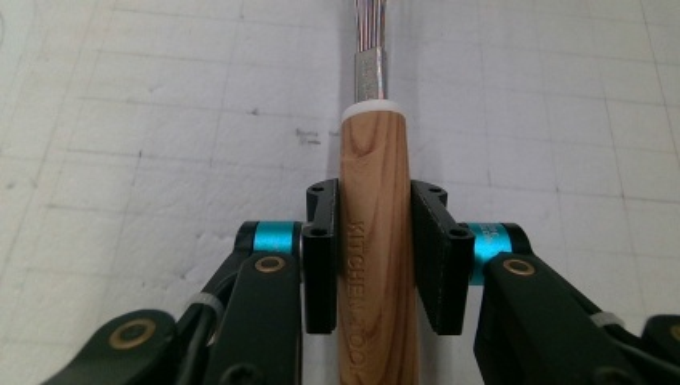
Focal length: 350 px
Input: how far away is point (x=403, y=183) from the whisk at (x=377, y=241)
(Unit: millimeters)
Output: 16mm.
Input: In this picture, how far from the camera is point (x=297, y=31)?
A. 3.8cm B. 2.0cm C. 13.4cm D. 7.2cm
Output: C.
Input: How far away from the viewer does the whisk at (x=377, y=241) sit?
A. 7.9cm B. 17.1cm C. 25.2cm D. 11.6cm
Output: A.
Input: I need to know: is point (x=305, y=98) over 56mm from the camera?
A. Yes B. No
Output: A.
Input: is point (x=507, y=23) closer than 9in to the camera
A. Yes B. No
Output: A.
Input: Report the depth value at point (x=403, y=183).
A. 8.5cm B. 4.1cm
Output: A.
